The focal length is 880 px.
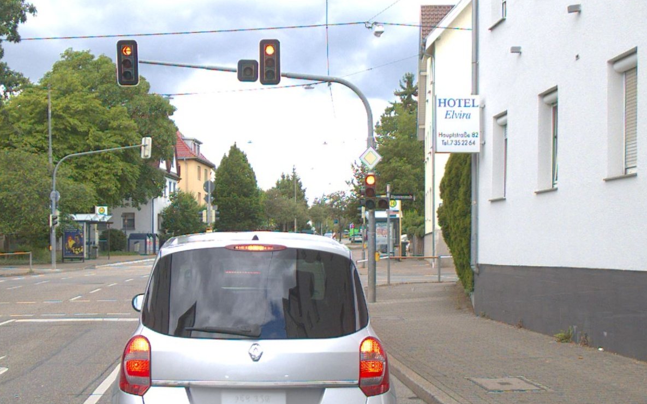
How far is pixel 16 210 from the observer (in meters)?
48.1

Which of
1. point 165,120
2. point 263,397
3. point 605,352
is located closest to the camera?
point 263,397

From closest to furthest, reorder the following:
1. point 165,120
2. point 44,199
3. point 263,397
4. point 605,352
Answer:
point 263,397
point 605,352
point 44,199
point 165,120

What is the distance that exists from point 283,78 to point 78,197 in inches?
1283

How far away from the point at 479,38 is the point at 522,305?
16.8 feet

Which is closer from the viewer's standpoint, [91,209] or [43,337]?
[43,337]

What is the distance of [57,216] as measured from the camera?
45581 mm

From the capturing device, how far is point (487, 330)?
14009 mm

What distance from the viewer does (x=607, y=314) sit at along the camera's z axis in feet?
37.4

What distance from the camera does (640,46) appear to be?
420 inches

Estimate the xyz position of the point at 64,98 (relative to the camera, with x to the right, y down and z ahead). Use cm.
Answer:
(-1879, -720, 6324)

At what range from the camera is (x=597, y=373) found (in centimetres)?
945

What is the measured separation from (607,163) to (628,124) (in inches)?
20.4

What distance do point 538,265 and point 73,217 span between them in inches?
1591

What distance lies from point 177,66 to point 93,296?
22.2 ft

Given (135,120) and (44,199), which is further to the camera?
(135,120)

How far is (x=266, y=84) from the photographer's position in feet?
70.2

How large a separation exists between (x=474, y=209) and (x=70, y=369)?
29.7 feet

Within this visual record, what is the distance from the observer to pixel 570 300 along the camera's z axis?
1255 cm

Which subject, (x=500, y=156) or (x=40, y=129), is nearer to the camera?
(x=500, y=156)

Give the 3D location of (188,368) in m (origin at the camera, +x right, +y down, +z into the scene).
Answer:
(-0.73, 0.85, 4.67)

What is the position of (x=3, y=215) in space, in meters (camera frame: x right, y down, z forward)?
(-17.81, 0.71, 47.97)

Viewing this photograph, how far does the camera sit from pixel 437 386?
8.83 meters
